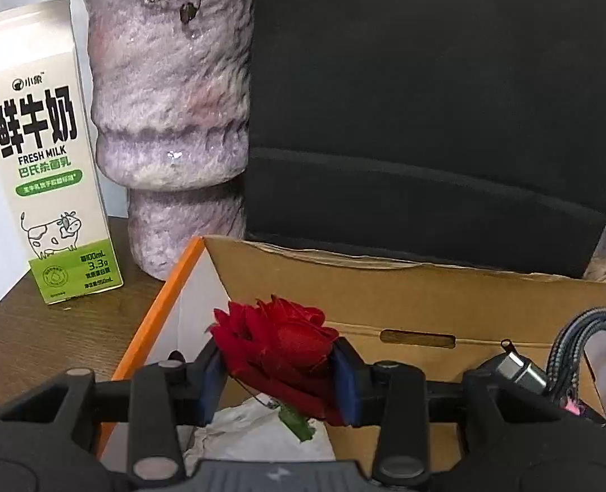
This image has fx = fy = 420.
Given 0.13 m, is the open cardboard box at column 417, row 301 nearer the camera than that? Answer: no
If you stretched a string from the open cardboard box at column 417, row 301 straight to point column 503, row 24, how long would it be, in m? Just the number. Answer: 0.189
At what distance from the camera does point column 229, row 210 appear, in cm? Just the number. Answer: 31.8
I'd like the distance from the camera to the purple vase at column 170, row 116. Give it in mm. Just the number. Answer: 244
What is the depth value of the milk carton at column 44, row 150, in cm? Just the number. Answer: 24.1
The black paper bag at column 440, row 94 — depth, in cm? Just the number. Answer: 22.5
